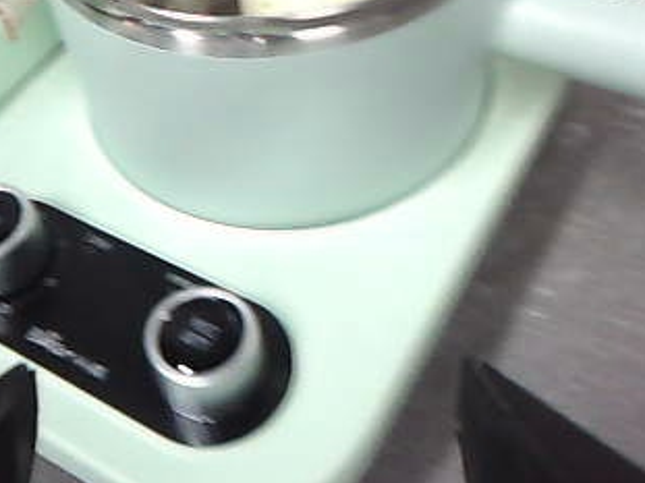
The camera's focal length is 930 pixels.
What's farther from the viewpoint: pixel (220, 40) or pixel (90, 158)? pixel (90, 158)
Tell me the distance from the viewpoint to the small mint-green cylindrical steamer pot seen at (278, 121). I need it in cm. 27.2
Could you estimate how far pixel (303, 86) is from the camera? I need it in cm. 26.1
